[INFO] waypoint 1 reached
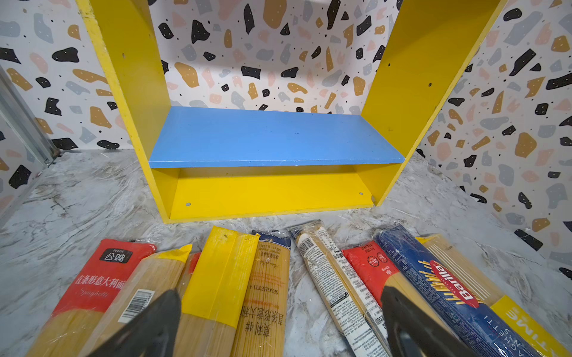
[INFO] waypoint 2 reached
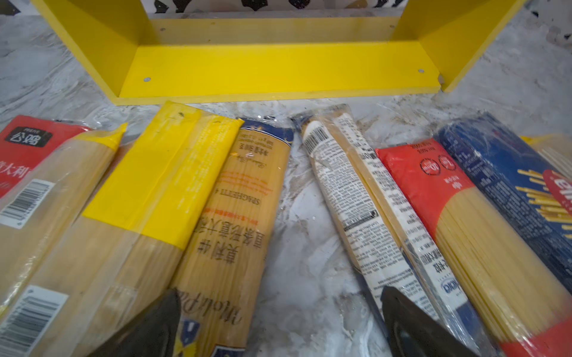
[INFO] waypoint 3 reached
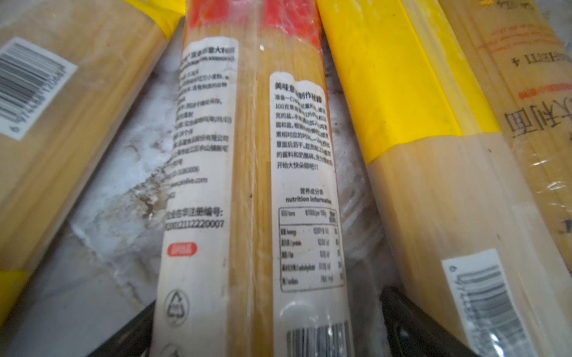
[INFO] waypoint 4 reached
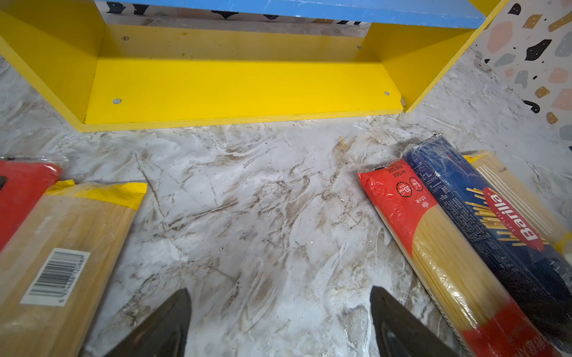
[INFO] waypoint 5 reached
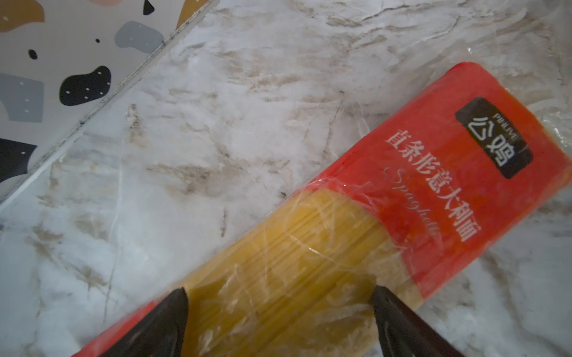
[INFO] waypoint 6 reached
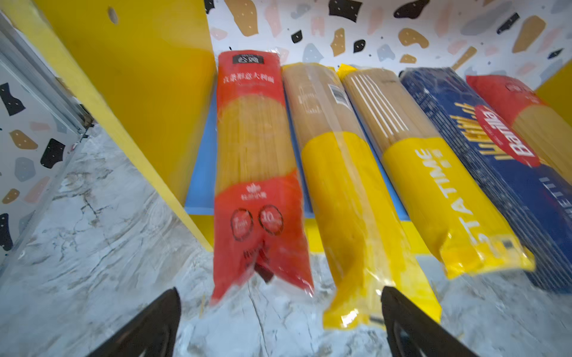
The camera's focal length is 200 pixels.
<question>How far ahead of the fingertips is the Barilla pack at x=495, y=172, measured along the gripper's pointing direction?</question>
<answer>~11.7 centimetres</answer>
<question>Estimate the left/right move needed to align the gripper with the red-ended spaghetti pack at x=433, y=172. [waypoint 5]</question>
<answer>right 7.6 centimetres</answer>
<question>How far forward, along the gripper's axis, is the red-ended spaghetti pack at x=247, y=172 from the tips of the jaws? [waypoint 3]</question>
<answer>~1.6 centimetres</answer>
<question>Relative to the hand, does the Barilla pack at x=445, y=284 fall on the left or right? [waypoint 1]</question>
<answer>right</answer>
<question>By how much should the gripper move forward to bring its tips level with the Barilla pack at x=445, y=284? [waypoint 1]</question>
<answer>~17.4 centimetres</answer>
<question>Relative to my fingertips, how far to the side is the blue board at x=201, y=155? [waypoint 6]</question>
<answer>left 8.6 centimetres</answer>
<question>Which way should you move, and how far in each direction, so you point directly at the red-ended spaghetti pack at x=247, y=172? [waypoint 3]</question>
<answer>left 1.3 centimetres, up 5.5 centimetres</answer>
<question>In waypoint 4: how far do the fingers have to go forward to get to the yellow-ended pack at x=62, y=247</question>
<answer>~6.9 centimetres</answer>
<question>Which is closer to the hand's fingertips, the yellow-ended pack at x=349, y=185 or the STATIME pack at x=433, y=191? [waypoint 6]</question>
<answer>the yellow-ended pack</answer>
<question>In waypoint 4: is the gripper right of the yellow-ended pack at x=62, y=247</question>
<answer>yes</answer>
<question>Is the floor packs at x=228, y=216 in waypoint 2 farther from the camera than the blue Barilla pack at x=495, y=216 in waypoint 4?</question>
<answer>no</answer>
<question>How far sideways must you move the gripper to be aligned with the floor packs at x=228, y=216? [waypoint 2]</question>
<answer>left 4.7 centimetres</answer>
